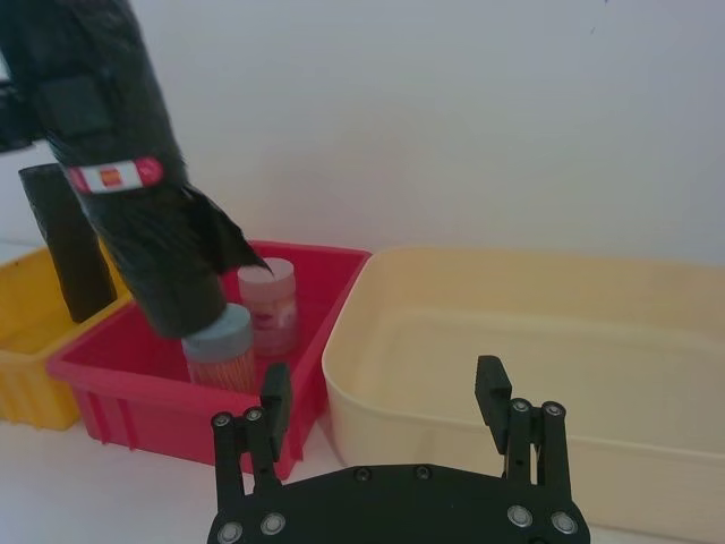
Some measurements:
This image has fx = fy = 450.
depth difference (the cream tub located at (534, 341) farther than the point at (587, 465)) ... 0.21 m.
camera distance difference the point at (621, 510) vs the garbage bag located at (125, 171) ... 0.03 m.
the point at (390, 263) camera depth ... 0.46 m.
